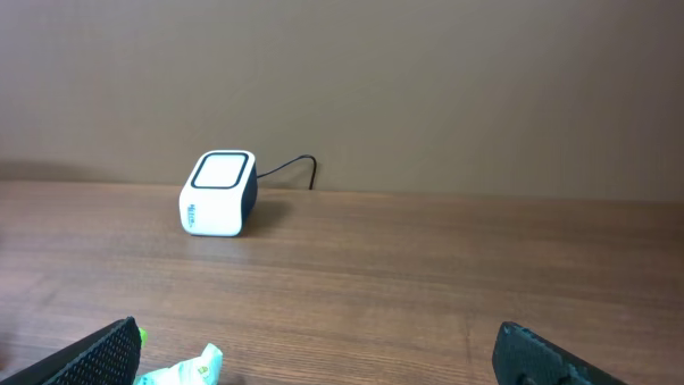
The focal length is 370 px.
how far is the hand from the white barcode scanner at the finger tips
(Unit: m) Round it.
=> 0.42m from the fingertips.
